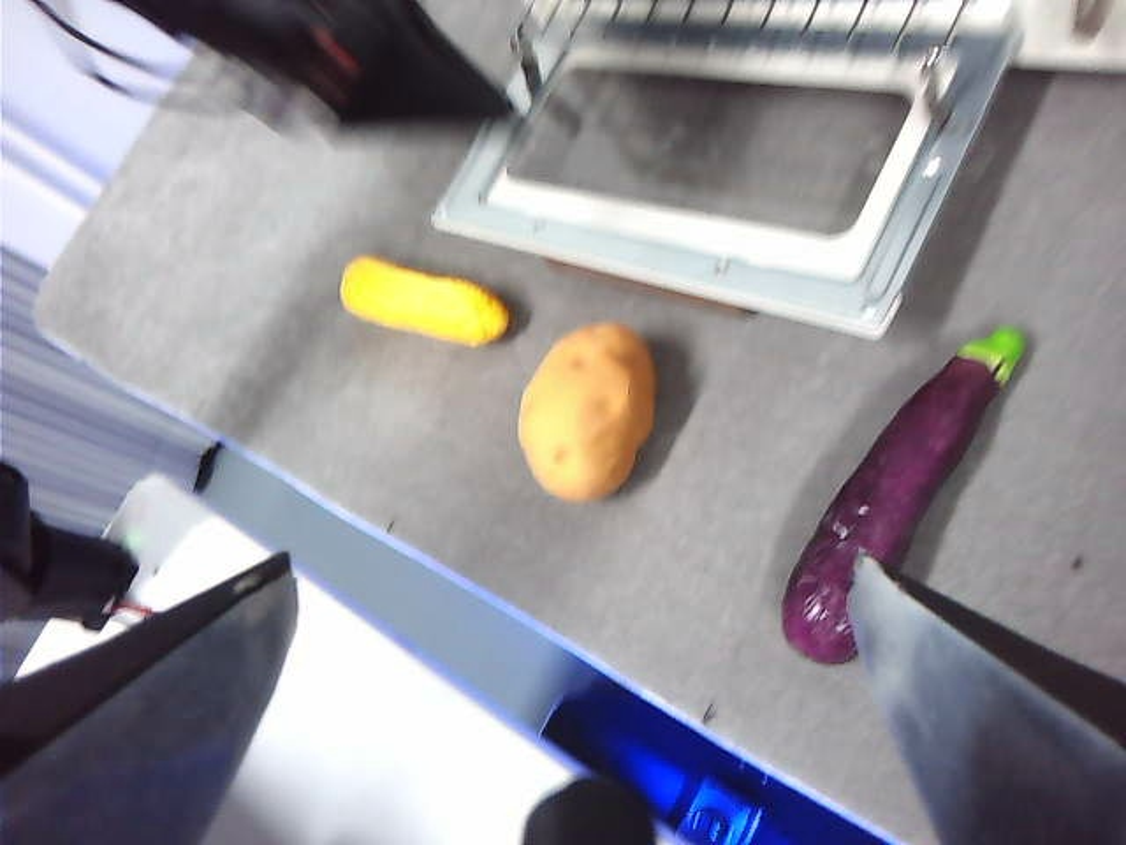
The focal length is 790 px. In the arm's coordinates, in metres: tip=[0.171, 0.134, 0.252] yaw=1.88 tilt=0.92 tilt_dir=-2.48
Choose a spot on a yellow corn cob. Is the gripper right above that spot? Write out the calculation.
Yellow corn cob: pixel (389, 294)
Going straight down, the gripper lands at: (811, 724)
Gap right in the picture ~ -0.220 m
Gap up in the picture ~ 0.257 m
Picture right, in the arm's axes = (cos(yaw), sin(yaw)) = (cos(1.88), sin(1.88)) = (-0.304, 0.953)
Picture up, in the arm's axes = (-sin(yaw), cos(yaw)) = (-0.953, -0.304)
Move = gap right * picture right + gap up * picture up = -0.220 * (-0.304, 0.953) + 0.257 * (-0.953, -0.304) = (-0.178, -0.288) m
Target = tip + move = (0.171, 0.134) + (-0.178, -0.288) = (-0.007, -0.154) m
Distance to move = sqrt((-0.178)**2 + (-0.288)**2) = 0.339 m
Lined up (within 0.02 m)? 0.339 >= 0.02, so no
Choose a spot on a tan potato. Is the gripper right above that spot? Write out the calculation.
Tan potato: pixel (592, 388)
Going straight down, the gripper lands at: (811, 724)
Gap right in the picture ~ -0.074 m
Gap up in the picture ~ 0.147 m
Picture right, in the arm's axes = (cos(yaw), sin(yaw)) = (cos(1.88), sin(1.88)) = (-0.304, 0.953)
Picture up, in the arm's axes = (-sin(yaw), cos(yaw)) = (-0.953, -0.304)
Move = gap right * picture right + gap up * picture up = -0.074 * (-0.304, 0.953) + 0.147 * (-0.953, -0.304) = (-0.118, -0.115) m
Target = tip + move = (0.171, 0.134) + (-0.118, -0.115) = (0.053, 0.019) m
Distance to move = sqrt((-0.118)**2 + (-0.115)**2) = 0.165 m
Lined up (within 0.02 m)? 0.165 >= 0.02, so no
